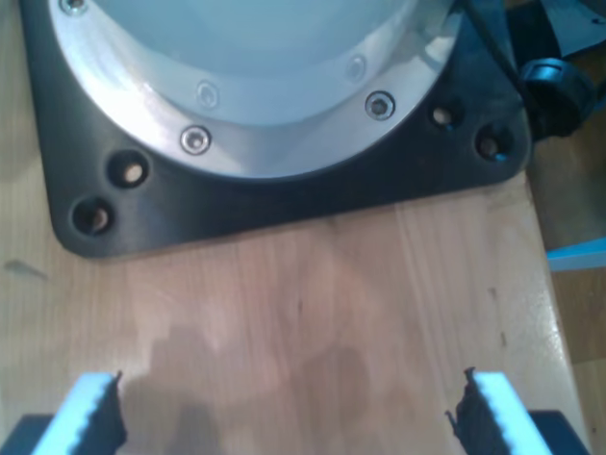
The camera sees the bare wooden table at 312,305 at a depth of 18.0 centimeters.
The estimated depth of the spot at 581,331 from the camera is 92.9 centimeters.
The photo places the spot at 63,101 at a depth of 17.9 centimeters.
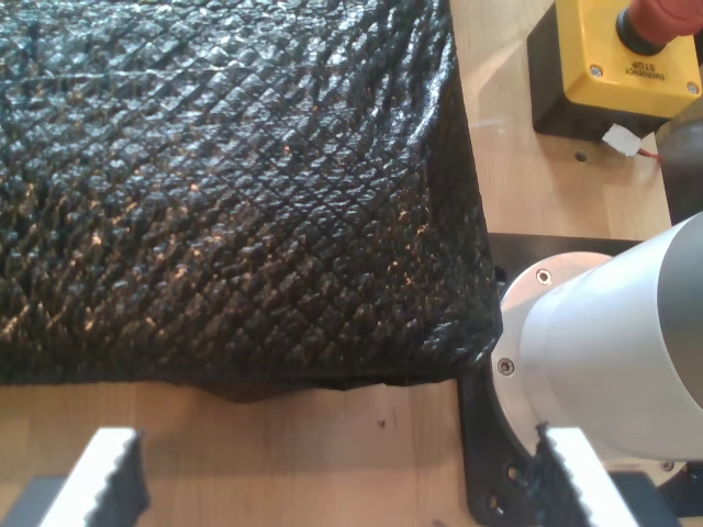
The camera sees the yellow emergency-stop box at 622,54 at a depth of 34.9 centimeters.
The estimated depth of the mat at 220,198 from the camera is 22.8 centimeters.
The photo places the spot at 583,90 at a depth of 35.1 centimeters.
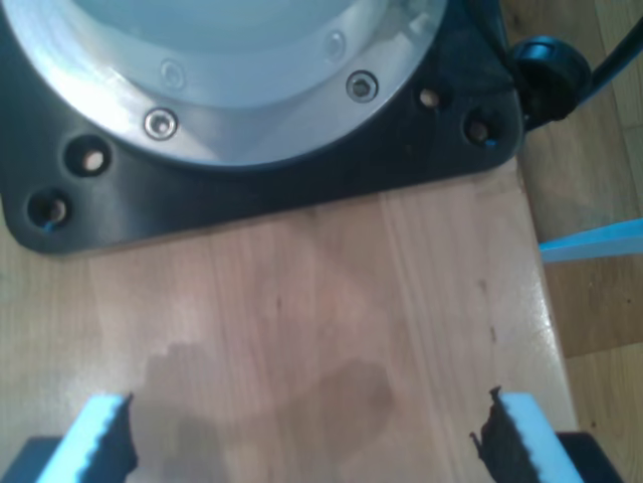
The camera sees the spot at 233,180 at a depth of 16.0 centimeters.
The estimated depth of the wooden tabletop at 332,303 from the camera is 17.7 centimeters.
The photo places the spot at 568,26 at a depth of 98.7 centimeters.
